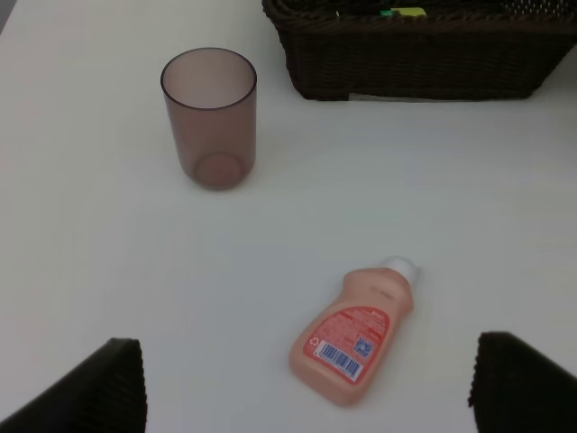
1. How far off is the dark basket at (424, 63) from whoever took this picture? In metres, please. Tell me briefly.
The depth of the dark basket at (424, 63) is 0.488 m.
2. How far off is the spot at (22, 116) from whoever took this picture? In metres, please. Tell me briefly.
The depth of the spot at (22, 116) is 0.500 m.
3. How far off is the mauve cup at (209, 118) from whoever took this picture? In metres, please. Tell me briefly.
The depth of the mauve cup at (209, 118) is 0.385 m.
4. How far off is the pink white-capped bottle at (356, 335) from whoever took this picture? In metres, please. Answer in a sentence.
The depth of the pink white-capped bottle at (356, 335) is 0.362 m.
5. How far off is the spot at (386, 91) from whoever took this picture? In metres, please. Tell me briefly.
The depth of the spot at (386, 91) is 0.523 m.
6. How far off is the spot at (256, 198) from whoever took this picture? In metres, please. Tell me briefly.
The depth of the spot at (256, 198) is 0.462 m.
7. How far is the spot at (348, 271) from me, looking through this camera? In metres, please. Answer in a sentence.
In camera coordinates, the spot at (348, 271) has a depth of 0.425 m.
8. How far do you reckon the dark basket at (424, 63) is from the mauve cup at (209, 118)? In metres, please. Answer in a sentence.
The Euclidean distance from the dark basket at (424, 63) to the mauve cup at (209, 118) measures 0.214 m.
